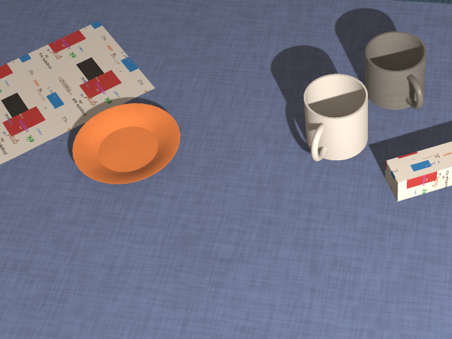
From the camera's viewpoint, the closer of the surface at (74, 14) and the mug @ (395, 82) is the mug @ (395, 82).
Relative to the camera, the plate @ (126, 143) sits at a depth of 1.40 m.
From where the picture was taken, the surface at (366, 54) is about 1.36 m away.
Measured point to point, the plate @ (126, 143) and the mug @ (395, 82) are 0.41 m apart.
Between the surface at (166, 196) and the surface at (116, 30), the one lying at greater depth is the surface at (116, 30).
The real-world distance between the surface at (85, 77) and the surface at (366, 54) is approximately 0.46 m.
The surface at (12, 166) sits 1.41 m from the camera.
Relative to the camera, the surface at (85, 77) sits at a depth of 1.52 m.
